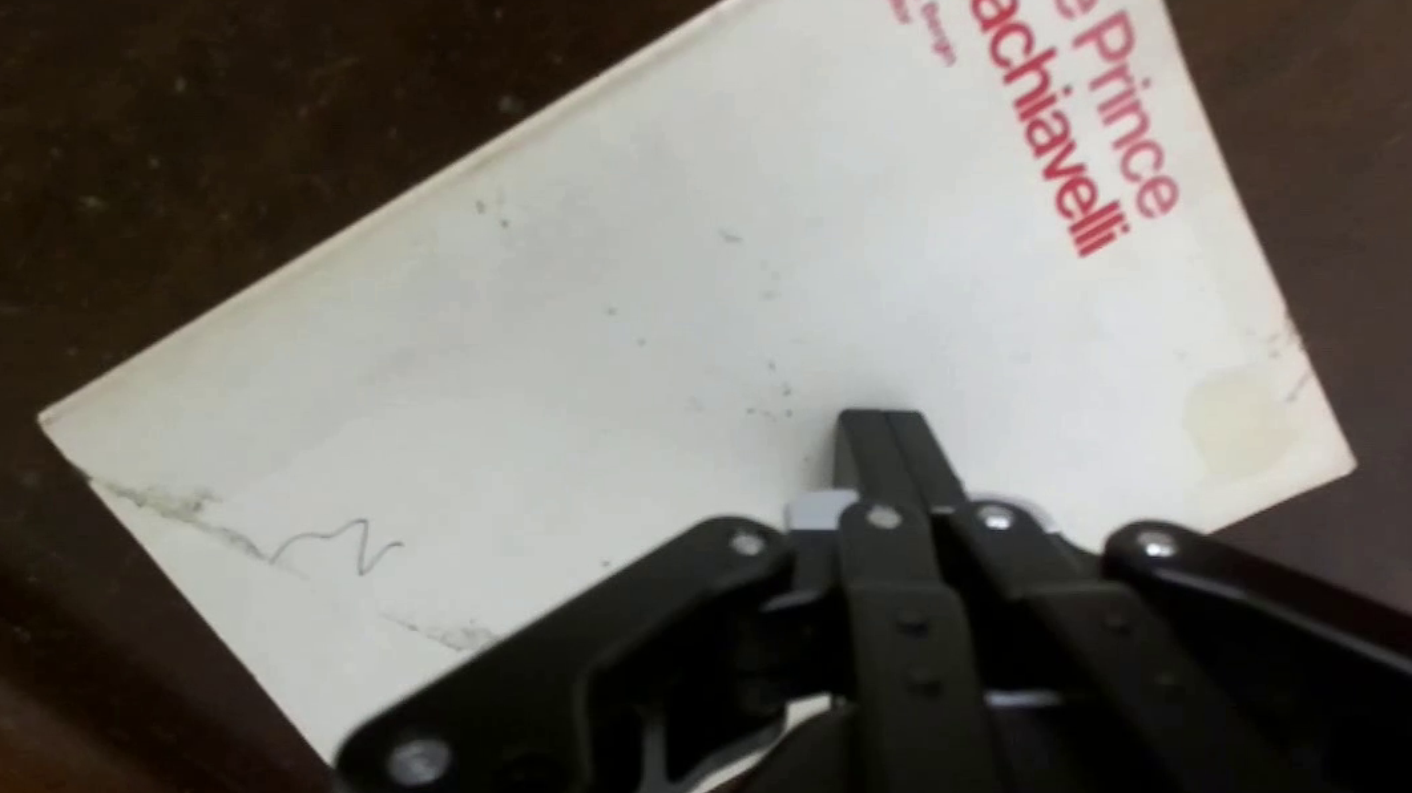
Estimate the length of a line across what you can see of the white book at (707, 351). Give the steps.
Real size ≈ 19.8 cm
Opposite edges: (166, 572), (1215, 145)
Size in the image = sqrt((1215 - 166)^2 + (572 - 145)^2) = 1133 px
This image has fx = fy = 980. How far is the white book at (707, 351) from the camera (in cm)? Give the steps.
Distance = focal length * real size / size in the image = 980 * 19.8 / 1133 = 17.1 cm
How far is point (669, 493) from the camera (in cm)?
17.7
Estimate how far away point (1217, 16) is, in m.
0.161
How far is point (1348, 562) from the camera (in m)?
0.195
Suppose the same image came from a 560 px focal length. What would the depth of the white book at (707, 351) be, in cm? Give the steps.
Distance = focal length * real size / size in the image = 560 * 19.8 / 1133 = 9.8 cm
